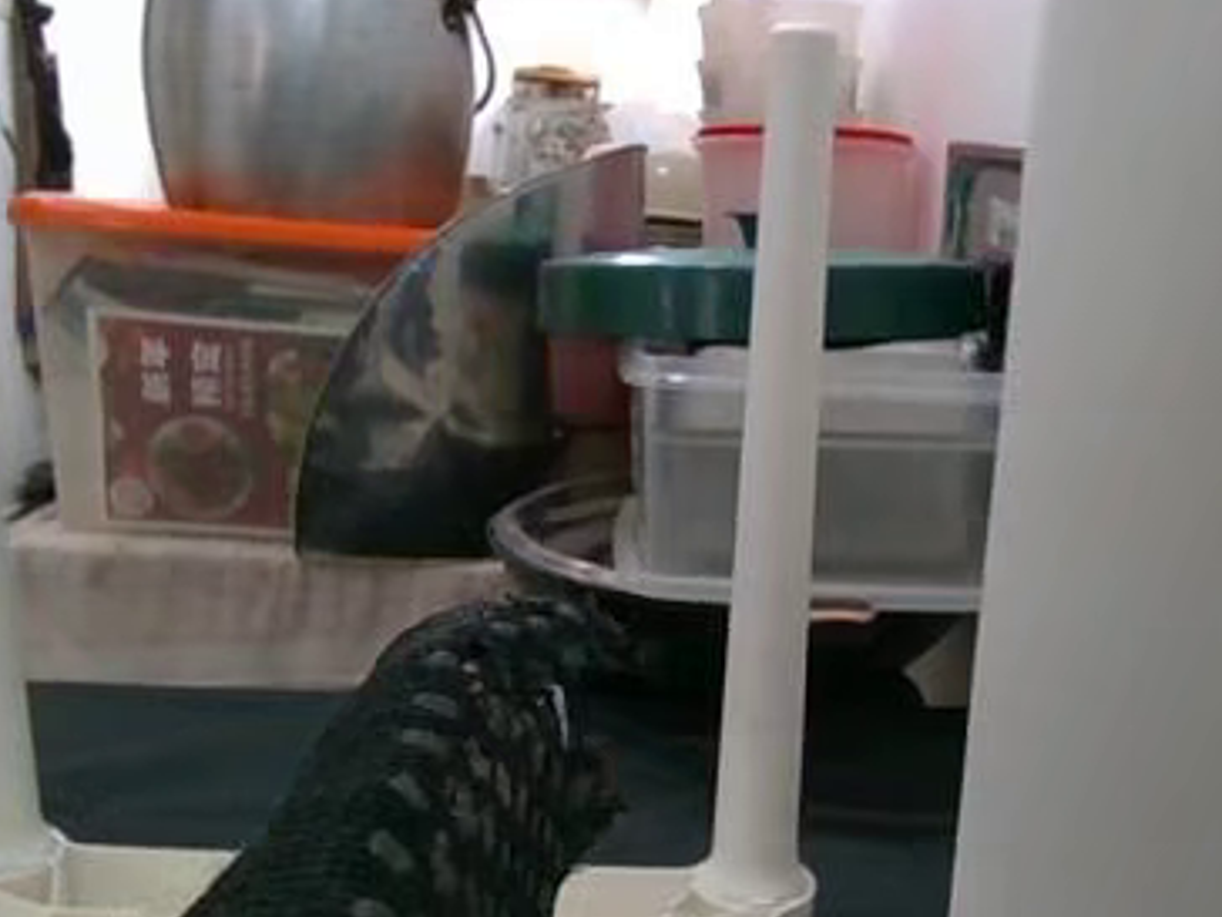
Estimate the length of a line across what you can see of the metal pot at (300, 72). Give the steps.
Actual size ≈ 26.0 cm
Edge pixels: (145, 57), (472, 90)
Size in the image = √((472 − 145)² + (90 − 57)²) = 329 px
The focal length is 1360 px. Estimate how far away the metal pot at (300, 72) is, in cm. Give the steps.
Distance from the camera = focal length × actual size / size in the image = 1360 × 26.0 / 329 = 107.5 cm
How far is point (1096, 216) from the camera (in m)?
0.07
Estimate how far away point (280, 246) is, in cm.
107.5
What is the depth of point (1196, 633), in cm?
6.5
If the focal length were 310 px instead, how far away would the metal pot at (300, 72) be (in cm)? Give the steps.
Distance from the camera = focal length × actual size / size in the image = 310 × 26.0 / 329 = 24.5 cm
